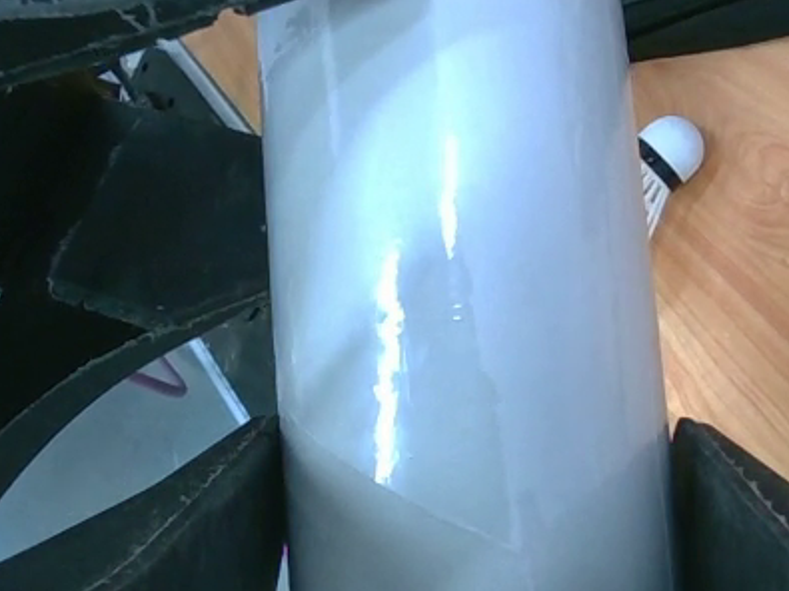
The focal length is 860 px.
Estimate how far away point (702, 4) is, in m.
0.331
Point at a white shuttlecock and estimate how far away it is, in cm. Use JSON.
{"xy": [668, 140], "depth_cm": 32.7}
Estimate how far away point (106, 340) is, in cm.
17.4
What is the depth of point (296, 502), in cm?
12.5
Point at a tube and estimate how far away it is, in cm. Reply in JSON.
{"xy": [462, 284], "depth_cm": 11.3}
